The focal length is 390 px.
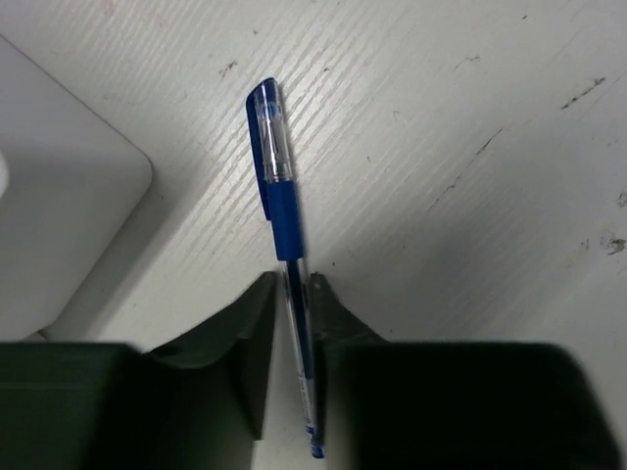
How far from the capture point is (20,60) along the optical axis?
14.0 centimetres

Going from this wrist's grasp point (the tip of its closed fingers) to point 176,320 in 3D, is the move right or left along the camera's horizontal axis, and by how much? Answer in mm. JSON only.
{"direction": "left", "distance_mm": 49}

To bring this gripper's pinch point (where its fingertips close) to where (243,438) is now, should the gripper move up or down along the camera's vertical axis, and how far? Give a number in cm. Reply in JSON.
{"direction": "down", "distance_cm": 2.5}

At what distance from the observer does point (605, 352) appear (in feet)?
0.471

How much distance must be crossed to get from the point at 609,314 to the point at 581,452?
0.146 m

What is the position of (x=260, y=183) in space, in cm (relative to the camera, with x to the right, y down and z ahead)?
(-1.7, -2.1, 14.4)

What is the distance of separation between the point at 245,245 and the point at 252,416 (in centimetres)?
7.7

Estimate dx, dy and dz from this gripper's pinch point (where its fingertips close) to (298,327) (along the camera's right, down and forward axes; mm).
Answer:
(2, 19, 4)

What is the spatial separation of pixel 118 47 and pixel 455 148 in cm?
13.3

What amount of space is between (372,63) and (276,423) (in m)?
0.149

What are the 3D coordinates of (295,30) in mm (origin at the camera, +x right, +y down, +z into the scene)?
(-4, -75, 138)

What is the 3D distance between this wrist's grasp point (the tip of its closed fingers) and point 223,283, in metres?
0.029

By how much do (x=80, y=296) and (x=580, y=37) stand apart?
0.214 meters

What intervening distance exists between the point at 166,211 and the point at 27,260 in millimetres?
52

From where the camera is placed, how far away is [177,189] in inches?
6.00

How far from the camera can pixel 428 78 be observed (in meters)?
0.136

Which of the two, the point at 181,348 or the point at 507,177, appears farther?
the point at 507,177

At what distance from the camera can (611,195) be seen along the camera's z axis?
135 mm

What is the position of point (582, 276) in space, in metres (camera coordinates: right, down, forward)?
(0.102, 0.014, 0.140)

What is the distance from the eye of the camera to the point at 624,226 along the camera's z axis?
0.136 metres

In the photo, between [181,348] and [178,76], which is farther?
[178,76]

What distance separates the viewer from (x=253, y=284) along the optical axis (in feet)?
0.420

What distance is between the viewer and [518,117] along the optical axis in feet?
0.441

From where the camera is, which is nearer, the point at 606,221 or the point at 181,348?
the point at 181,348

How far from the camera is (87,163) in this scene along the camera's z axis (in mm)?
111
